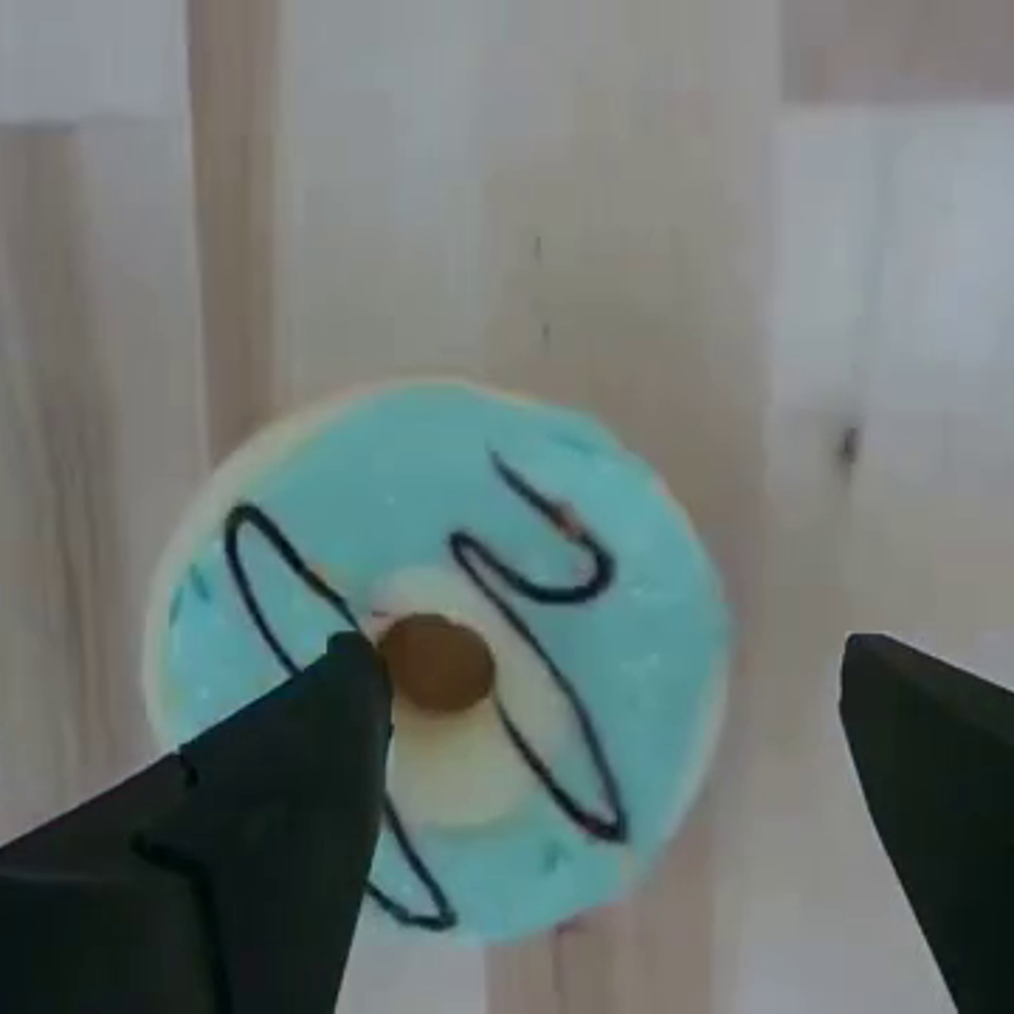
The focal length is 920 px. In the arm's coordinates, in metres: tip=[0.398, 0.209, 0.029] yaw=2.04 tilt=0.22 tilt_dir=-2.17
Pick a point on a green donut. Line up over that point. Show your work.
Green donut: at (440, 688)
Where the gripper would land: (624, 651)
Gap right in the picture ≈ -0.024 m
Gap up in the picture ≈ -0.007 m
Picture right, in the arm's axes = (cos(yaw), sin(yaw)) = (cos(2.04), sin(2.04)) = (-0.452, 0.892)
Picture up, in the arm's axes = (-sin(yaw), cos(yaw)) = (-0.892, -0.452)
Move = gap right × picture right + gap up × picture up = -0.024 × (-0.452, 0.892) + (-0.007) × (-0.892, -0.452) = (0.017, -0.018) m
Goal = tip + move = (0.398, 0.209) + (0.017, -0.018) = (0.415, 0.191) m
Distance to move = √(0.017² + (-0.018)²) = 0.025 m
Lined up before moving (within 0.02 m)? 0.025 ≥ 0.02, so no
